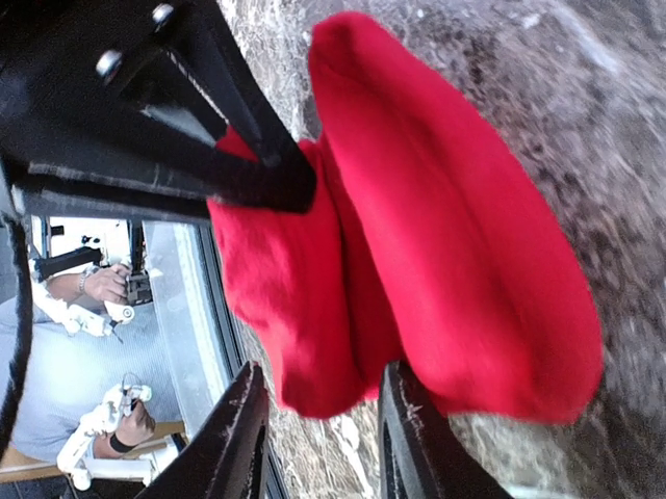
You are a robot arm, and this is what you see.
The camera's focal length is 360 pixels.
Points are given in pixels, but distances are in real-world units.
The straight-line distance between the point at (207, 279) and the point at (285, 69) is 17.4 cm.
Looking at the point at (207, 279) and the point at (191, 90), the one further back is the point at (207, 279).
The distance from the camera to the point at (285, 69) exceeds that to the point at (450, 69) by 5.6 cm.
